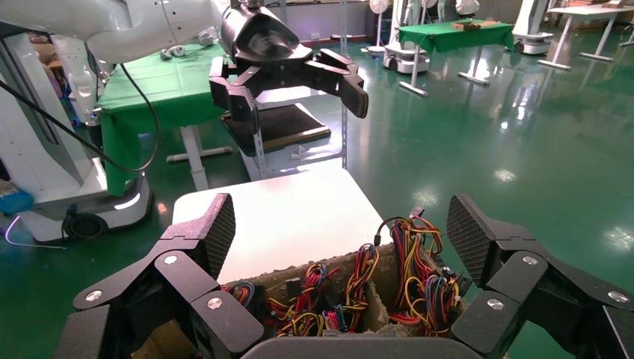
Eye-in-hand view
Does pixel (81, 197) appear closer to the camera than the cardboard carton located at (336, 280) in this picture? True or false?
false
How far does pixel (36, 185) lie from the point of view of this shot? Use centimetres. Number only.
164.1
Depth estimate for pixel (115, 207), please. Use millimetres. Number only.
1799
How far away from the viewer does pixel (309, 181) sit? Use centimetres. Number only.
109.1
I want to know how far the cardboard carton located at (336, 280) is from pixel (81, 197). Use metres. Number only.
1.806
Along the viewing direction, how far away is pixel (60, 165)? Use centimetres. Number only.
163.1
